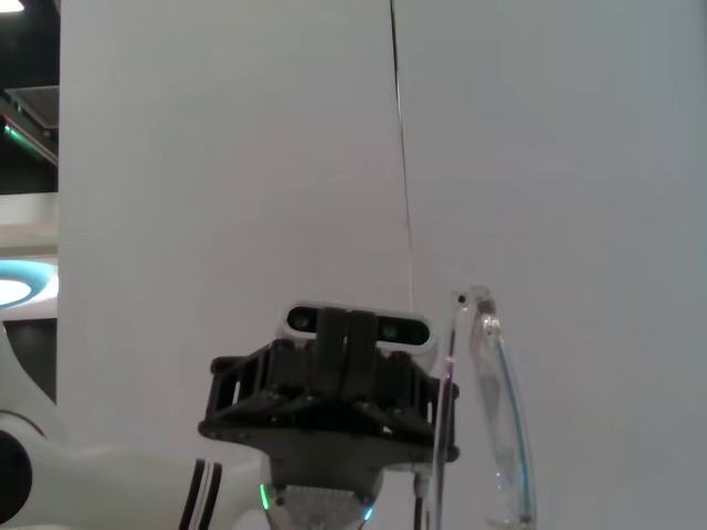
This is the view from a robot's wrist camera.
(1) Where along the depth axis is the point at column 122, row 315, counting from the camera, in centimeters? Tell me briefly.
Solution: The distance from the camera to the point at column 122, row 315 is 72.7 centimeters.
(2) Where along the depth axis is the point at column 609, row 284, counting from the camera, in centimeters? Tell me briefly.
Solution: The distance from the camera to the point at column 609, row 284 is 75.0 centimeters.
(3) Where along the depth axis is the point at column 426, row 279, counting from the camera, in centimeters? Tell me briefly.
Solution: The distance from the camera to the point at column 426, row 279 is 74.4 centimeters.
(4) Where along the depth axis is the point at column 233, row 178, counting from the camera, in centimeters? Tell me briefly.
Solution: The distance from the camera to the point at column 233, row 178 is 75.7 centimeters.
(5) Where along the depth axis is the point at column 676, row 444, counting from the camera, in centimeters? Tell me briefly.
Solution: The distance from the camera to the point at column 676, row 444 is 72.2 centimeters.
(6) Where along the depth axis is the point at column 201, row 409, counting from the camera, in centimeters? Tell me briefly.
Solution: The distance from the camera to the point at column 201, row 409 is 71.1 centimeters.
